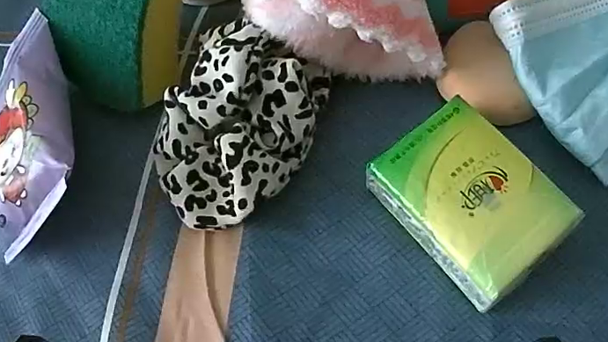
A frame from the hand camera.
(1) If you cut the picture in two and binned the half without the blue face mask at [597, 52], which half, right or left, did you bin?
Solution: Left.
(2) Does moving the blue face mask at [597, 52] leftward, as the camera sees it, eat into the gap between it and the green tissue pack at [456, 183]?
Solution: Yes.
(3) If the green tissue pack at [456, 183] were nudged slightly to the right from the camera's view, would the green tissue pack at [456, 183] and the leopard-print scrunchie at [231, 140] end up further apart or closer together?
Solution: Further apart.
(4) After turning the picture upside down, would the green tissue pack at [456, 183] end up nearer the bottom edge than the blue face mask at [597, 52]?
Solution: No.
